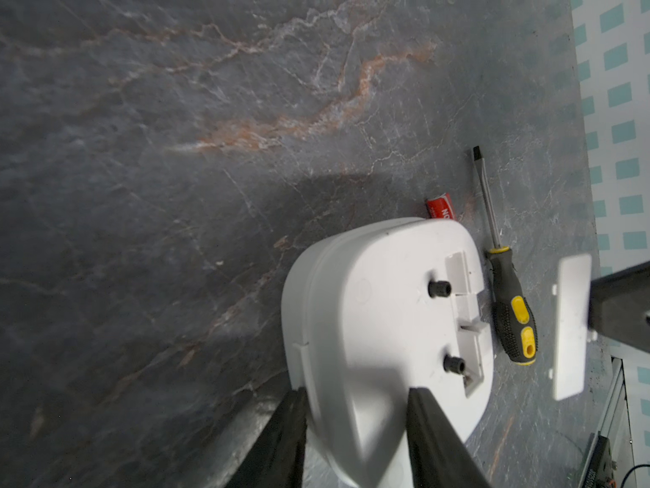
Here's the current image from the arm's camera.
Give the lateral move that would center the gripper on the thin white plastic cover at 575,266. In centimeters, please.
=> Right 9.2 cm
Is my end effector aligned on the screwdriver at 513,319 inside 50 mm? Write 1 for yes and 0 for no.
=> 0
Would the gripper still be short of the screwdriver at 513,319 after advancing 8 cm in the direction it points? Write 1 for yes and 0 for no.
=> 1
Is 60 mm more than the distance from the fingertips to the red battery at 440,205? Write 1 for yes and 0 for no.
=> 0
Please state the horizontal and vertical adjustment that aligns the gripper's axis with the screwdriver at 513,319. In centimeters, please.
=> Right 11.8 cm, down 5.0 cm
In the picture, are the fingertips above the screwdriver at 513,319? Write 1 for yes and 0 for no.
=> 0
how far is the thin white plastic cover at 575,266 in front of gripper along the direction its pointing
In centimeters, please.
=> 3.9 cm
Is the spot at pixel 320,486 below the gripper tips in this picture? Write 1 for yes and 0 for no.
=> 1
